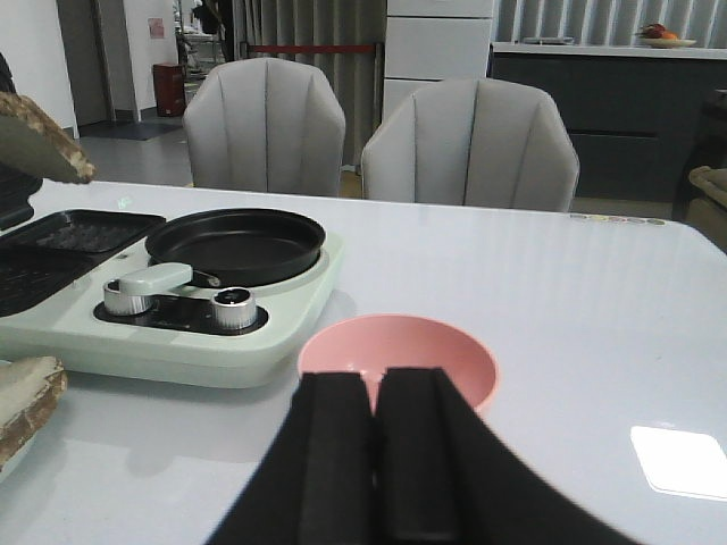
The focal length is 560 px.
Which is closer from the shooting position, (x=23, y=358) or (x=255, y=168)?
(x=23, y=358)

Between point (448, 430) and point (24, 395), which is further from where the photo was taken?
point (24, 395)

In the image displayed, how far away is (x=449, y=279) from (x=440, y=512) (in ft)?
1.865

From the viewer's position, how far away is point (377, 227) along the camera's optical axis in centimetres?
79.8

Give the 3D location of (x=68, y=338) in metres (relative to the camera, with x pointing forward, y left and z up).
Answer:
(0.400, 0.207, -0.056)

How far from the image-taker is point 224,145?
5.751 ft

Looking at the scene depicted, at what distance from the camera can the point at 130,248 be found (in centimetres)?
54.3

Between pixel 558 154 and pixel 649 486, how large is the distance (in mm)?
937

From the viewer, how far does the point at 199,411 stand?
1.351 ft

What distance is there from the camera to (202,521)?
32.2 centimetres

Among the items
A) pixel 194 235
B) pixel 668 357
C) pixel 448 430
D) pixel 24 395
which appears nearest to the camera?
pixel 448 430

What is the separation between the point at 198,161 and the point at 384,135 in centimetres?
68.9

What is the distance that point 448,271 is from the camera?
660mm

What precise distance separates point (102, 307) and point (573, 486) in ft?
1.156

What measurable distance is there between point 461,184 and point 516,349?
0.885 m

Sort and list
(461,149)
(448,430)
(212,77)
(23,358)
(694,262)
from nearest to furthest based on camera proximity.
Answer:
(448,430) < (23,358) < (694,262) < (461,149) < (212,77)

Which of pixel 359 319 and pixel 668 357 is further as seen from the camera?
pixel 668 357

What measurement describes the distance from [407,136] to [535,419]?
38.82 inches

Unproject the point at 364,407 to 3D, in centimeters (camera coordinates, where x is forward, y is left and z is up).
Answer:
(10.0, -0.1, -2.6)

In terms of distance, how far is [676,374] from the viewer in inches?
18.54

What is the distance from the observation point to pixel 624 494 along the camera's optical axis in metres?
0.346

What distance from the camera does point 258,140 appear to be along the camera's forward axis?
1796 mm

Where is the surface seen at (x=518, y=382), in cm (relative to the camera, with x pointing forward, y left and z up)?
(45.5, -12.8, -9.9)
